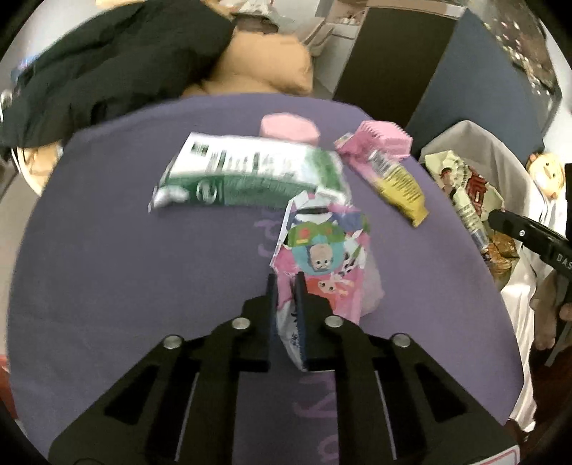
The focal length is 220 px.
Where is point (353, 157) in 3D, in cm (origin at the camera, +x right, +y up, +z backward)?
(8.2, 8.4, -24.0)

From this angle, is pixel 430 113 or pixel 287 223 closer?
pixel 287 223

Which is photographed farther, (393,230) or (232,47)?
(232,47)

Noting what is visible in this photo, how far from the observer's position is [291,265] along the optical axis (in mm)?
128

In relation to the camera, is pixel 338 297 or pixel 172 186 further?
pixel 172 186

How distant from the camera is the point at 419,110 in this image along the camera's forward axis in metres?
0.37

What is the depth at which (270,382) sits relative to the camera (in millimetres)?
101

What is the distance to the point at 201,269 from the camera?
0.14 metres

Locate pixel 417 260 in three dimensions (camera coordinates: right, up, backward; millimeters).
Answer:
(124, -29, -175)

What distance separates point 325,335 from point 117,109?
0.37 m

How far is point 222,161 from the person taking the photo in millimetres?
166

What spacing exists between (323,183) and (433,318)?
147 millimetres

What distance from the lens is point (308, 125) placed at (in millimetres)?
217

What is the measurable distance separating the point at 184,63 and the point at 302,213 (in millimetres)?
373

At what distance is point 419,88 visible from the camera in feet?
1.15

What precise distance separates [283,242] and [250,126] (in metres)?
0.19

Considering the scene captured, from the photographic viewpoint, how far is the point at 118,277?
0.380 ft

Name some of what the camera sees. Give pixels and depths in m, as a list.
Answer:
- purple table (125, 268): 0.121 m
- pink cartoon-printed wrapper (321, 251): 0.130 m
- green-and-white packet (250, 175): 0.155 m
- pink-and-yellow wrapper (389, 175): 0.216 m
